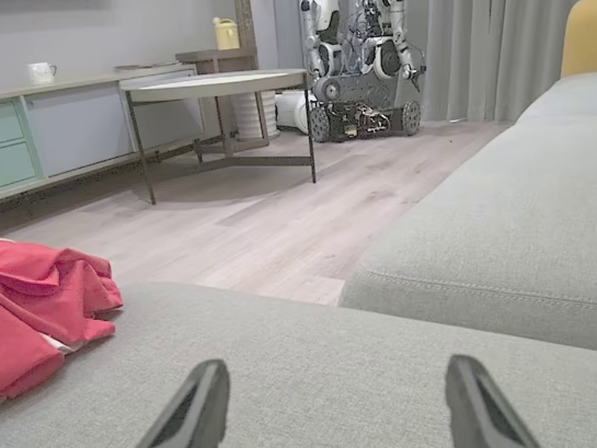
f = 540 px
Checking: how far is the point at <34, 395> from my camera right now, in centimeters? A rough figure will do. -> The point at <34, 395> is at a depth of 40 cm.
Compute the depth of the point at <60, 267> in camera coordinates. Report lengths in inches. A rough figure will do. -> The camera is separated from the point at <60, 267> by 19 in.
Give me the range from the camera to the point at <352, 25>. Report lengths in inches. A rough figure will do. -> Looking through the camera, the point at <352, 25> is about 148 in away.
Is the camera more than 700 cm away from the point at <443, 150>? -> No.
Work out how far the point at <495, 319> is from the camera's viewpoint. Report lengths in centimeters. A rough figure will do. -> The depth of the point at <495, 319> is 58 cm.
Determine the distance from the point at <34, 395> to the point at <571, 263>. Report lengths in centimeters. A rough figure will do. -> distance from the point at <34, 395> to the point at <571, 263> is roughly 55 cm
